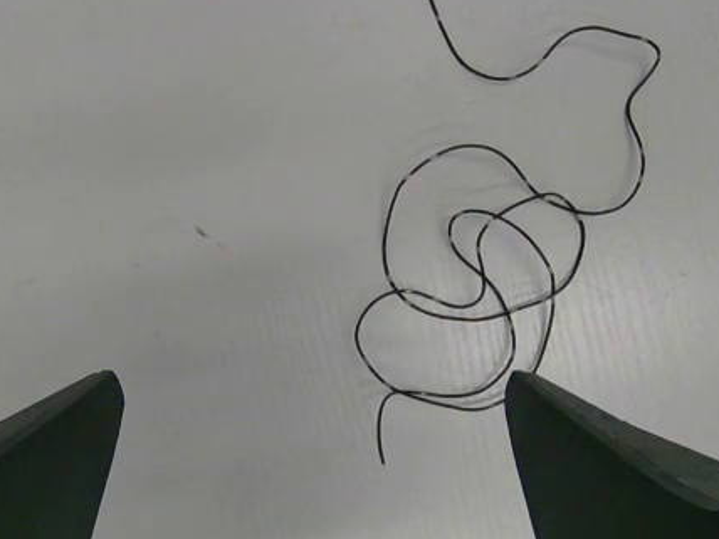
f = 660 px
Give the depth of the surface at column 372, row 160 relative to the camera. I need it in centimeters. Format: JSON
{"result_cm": 30.2}
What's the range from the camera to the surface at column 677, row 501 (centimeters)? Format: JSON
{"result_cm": 8.0}
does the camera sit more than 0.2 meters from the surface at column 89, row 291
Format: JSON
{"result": true}
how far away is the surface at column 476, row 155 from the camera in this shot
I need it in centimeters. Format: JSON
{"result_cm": 30.3}
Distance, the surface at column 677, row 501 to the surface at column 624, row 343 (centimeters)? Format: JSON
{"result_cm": 22.8}
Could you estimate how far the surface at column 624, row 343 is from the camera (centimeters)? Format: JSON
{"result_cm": 29.5}
